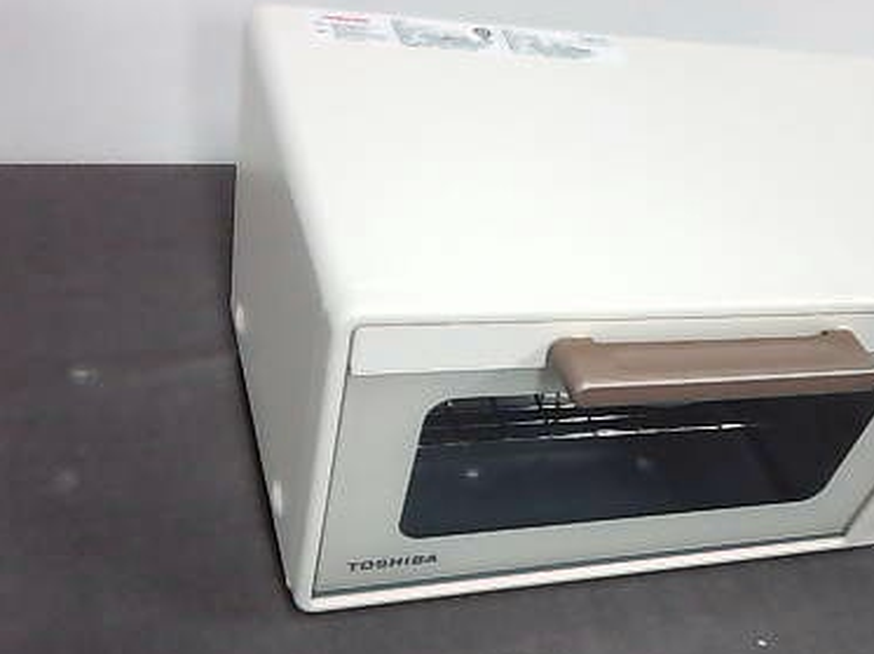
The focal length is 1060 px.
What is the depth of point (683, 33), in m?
0.777
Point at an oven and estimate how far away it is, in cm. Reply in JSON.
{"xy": [633, 317], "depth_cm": 39.1}
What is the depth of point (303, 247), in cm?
39.0
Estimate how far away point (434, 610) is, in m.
0.529
